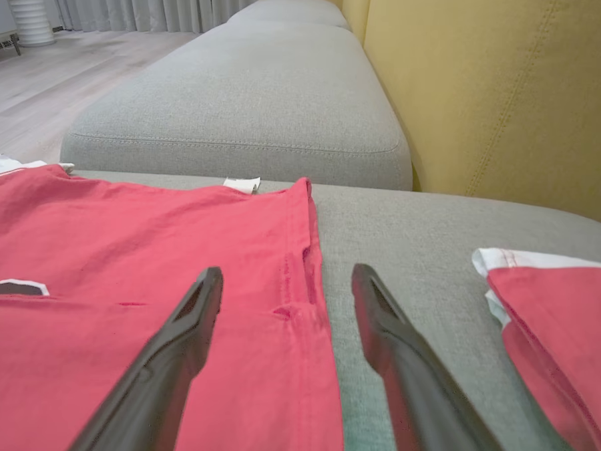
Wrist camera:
- The garment @ (55,317) is how far from the camera?
- Maybe 15.0 centimetres.
- The yellow backrest @ (522,82) is how far from the camera?
- Maybe 36.4 centimetres.
- Point (316,147) is how far from the camera?
- Maybe 47.1 centimetres.
- Point (496,393) is how far from the camera?
- Maybe 15.1 centimetres.
- Point (252,42) is how far from the camera?
- Maybe 87.2 centimetres.
- Point (222,137) is how far from the camera?
- Maybe 47.2 centimetres.
- How far does the camera sit from point (301,244)?
- I'd say 20.8 centimetres.
